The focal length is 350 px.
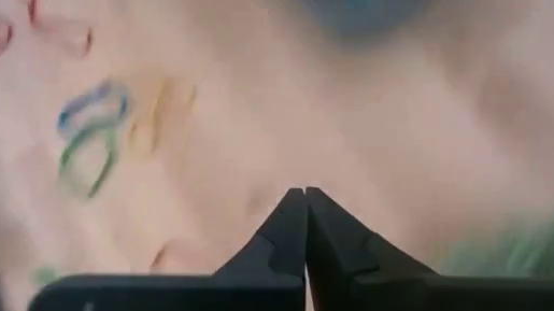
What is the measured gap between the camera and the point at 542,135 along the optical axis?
0.257m

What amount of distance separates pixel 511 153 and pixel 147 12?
33.9 cm

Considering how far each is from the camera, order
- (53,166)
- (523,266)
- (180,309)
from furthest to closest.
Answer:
(53,166)
(523,266)
(180,309)

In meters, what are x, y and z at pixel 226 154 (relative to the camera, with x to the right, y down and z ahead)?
(-0.043, -0.001, 0.294)

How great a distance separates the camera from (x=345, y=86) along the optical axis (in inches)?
11.38

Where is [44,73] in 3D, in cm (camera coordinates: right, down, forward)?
(-23.5, -8.3, 34.3)

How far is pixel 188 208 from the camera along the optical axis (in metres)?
0.289

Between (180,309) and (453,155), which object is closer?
(180,309)

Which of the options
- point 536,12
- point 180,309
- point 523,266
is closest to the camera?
point 180,309

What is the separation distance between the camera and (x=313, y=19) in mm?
306

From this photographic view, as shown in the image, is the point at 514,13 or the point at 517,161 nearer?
the point at 517,161

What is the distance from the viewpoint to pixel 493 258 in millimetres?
246

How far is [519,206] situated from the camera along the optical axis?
0.821 ft

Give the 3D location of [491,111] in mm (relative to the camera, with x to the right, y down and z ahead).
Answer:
(162, -33, 267)

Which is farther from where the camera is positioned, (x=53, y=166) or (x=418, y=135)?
(x=53, y=166)

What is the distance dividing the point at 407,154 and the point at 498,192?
6.8 cm

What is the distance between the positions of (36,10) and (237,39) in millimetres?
233

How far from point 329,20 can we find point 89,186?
0.849ft

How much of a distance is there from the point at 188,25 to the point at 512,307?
13.38 inches

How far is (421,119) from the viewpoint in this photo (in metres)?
0.274

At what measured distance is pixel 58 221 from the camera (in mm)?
307

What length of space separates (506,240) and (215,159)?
0.224m

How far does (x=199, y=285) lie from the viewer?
34 millimetres
